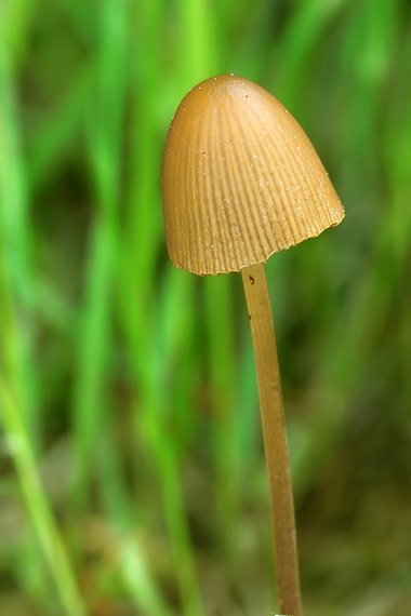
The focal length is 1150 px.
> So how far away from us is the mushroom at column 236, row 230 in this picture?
12.5 cm.
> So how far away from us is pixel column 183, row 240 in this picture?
12.9 cm.
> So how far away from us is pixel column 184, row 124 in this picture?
12.7 cm.
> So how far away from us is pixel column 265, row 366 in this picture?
13.4 cm.
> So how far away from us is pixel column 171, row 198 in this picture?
12.9 cm.
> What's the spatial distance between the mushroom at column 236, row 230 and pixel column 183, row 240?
0.7 cm.
